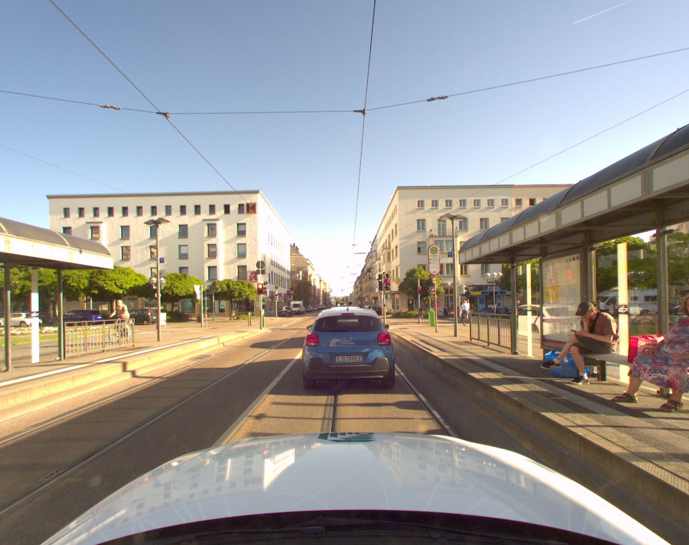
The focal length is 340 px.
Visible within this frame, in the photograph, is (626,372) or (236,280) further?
(236,280)

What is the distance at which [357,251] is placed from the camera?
49.0 m

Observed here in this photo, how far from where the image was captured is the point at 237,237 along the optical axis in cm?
4901

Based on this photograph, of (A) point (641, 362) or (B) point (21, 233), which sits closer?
(A) point (641, 362)

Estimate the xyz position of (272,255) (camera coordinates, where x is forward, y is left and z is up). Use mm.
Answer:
(58068, 12323, 2713)

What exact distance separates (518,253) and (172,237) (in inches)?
1994

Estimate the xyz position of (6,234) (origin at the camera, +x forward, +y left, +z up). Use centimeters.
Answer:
(578, 573, 62)

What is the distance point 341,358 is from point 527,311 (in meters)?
4.71

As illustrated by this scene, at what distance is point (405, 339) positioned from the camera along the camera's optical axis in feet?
37.8

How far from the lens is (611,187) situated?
147 inches

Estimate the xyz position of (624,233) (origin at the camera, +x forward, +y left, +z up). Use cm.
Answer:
(515, -415, 56)

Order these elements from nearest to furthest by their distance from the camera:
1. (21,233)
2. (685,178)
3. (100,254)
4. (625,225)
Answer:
(685,178)
(625,225)
(21,233)
(100,254)

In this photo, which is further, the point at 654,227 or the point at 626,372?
the point at 654,227

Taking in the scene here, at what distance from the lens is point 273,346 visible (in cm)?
1297

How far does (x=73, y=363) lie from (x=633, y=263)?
47438 mm

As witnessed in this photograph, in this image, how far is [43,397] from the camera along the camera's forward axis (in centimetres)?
522

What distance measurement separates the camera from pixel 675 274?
5773 centimetres

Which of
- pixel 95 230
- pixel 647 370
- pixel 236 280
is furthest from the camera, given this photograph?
pixel 95 230

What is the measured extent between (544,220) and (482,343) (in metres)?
6.15

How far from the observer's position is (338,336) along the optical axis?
5.93 m

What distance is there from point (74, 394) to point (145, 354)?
2.86 m

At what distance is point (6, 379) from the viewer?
19.4 ft

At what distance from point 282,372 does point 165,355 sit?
13.2 feet
